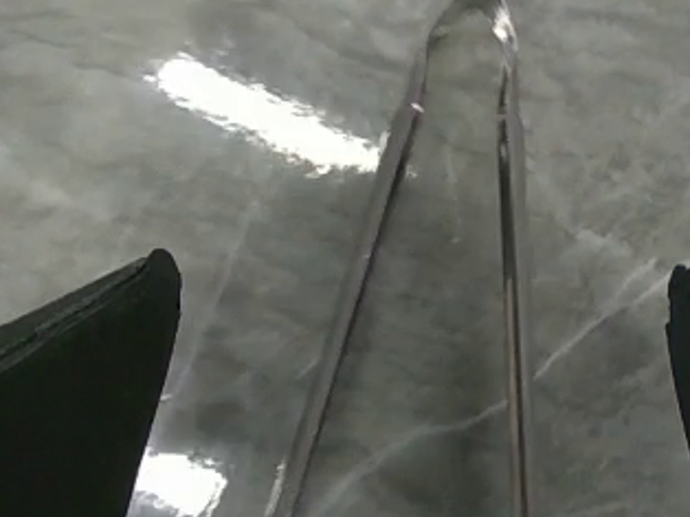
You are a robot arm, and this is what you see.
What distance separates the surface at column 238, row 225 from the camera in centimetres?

Roughly 19.8 cm.

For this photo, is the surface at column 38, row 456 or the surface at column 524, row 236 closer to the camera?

the surface at column 38, row 456

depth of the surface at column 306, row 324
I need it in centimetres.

20.0 cm or so.

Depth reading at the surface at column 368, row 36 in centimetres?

Around 19.6 cm.

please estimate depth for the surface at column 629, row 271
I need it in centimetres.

Approximately 19.9 cm.

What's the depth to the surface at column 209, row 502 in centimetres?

The surface at column 209, row 502 sits about 20.2 cm away.

